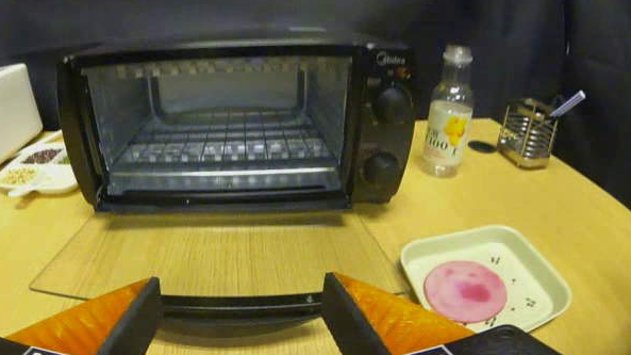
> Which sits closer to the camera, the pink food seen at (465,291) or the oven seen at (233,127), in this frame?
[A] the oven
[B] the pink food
B
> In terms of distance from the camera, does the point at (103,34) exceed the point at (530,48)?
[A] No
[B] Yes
A
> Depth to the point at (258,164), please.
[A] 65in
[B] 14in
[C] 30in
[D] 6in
B
